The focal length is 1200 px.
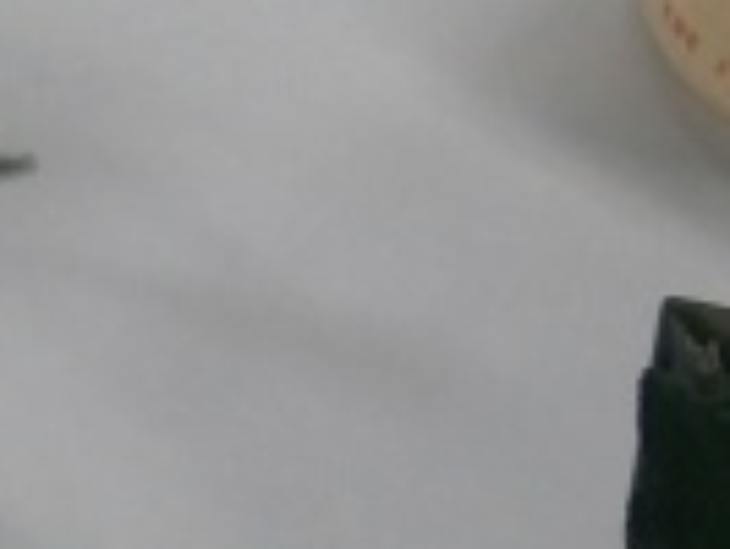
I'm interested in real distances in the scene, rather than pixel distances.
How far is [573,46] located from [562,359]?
7.8 centimetres

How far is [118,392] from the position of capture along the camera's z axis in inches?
9.25

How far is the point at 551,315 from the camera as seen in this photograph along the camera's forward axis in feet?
0.792

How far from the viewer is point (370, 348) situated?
0.238 m

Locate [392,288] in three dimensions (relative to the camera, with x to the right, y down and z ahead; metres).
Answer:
(0.004, 0.003, 0.246)

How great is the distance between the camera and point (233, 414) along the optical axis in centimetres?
23.2

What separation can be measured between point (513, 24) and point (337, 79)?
0.134ft

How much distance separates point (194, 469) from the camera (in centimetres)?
22.6

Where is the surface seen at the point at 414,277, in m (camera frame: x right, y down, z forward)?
(0.009, 0.001, 0.247)

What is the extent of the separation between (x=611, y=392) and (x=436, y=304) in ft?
0.120

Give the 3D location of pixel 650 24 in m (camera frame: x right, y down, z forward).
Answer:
(0.056, -0.051, 0.264)

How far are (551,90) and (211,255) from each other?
82 millimetres

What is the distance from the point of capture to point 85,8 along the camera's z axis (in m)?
0.292

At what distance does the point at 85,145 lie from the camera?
26.9 centimetres

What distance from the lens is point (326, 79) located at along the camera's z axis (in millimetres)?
276

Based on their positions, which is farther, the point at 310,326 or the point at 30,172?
the point at 30,172

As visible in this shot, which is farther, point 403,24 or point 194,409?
point 403,24

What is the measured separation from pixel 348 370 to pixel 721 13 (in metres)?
0.095

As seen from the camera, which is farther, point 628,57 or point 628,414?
point 628,57

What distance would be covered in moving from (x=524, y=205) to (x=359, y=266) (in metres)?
0.036

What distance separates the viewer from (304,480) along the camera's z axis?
0.224 metres
